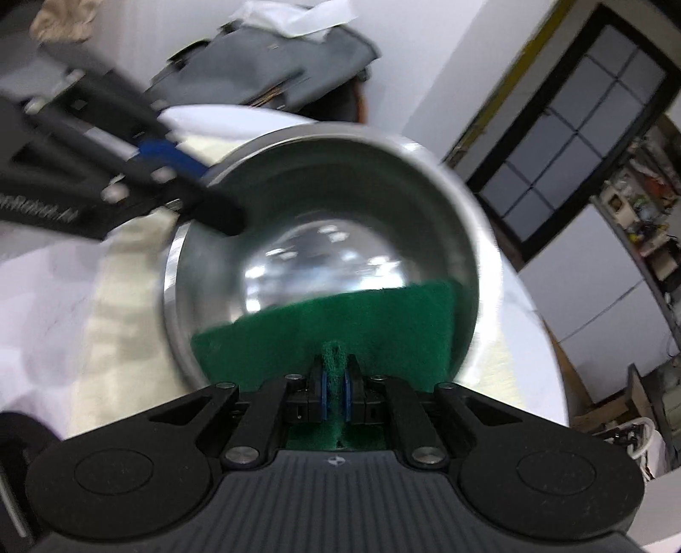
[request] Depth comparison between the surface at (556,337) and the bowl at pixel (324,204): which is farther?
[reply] Given the surface at (556,337) and the bowl at pixel (324,204), the farther one from the lens is the surface at (556,337).
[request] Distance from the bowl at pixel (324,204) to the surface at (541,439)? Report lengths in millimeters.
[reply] The Euclidean distance from the surface at (541,439) to the bowl at pixel (324,204) measures 138mm.
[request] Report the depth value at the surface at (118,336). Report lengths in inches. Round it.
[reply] The surface at (118,336) lies at roughly 6in from the camera.
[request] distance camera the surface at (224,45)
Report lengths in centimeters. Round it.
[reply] The depth of the surface at (224,45) is 45cm.
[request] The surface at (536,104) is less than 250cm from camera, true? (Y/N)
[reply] Y
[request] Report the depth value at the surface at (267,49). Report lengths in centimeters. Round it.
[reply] The distance between the lens and the surface at (267,49) is 44cm.
